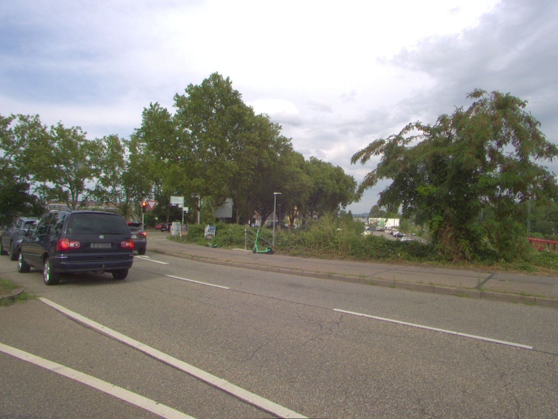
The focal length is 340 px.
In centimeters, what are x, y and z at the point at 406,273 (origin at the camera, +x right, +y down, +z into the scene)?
(381, 184, 1008)

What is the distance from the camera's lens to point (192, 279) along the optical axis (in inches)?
371

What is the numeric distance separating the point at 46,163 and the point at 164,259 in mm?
41342

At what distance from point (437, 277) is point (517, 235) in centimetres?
384

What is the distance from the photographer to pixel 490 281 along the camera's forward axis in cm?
860

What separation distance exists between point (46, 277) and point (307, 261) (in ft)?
27.0

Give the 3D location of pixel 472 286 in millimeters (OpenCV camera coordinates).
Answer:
(4649, 1778, 8013)

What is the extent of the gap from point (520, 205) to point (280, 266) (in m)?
8.15

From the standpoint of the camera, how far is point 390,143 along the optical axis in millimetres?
11184

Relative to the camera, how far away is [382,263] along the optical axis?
12.5m

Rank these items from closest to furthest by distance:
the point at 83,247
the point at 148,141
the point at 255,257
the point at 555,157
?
the point at 83,247
the point at 555,157
the point at 255,257
the point at 148,141

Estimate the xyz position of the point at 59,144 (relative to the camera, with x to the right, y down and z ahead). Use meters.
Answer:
(-32.15, -9.07, 51.54)

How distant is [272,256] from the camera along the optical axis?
15483 mm

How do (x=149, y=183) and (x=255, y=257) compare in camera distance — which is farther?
(x=149, y=183)

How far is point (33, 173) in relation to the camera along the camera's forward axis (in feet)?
149

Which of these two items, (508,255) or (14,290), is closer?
(14,290)

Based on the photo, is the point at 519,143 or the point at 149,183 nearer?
the point at 519,143

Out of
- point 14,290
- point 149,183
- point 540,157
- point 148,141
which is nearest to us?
point 14,290

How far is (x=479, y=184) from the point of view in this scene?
10.7 meters

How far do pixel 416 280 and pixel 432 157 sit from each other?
3.65 metres

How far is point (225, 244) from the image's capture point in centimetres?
2019

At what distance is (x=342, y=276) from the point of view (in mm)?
9803

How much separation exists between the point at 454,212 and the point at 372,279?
4.44 metres
